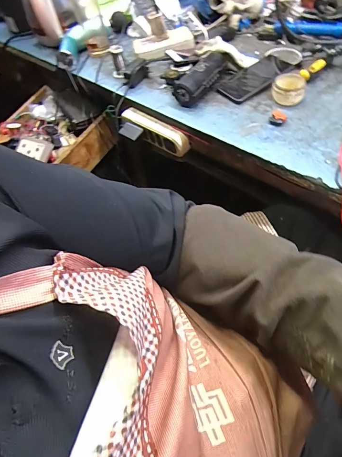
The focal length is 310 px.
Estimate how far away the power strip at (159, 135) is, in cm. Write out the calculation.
Edge pixels: (120, 115), (189, 149)
Physical size ≈ 17.0 cm
Size in pixels = √((189 - 120)² + (149 - 115)²) = 77 px
Distance from the camera = focal length × physical size / size in pixels = 310 × 17.0 / 77 = 68.4 cm
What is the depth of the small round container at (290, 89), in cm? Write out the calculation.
Edge pixels: (271, 88), (305, 88)
Physical size ≈ 7.0 cm
Size in pixels = 305 - 271 = 34 px
Distance from the camera = focal length × physical size / size in pixels = 310 × 7.0 / 34 = 63.8 cm
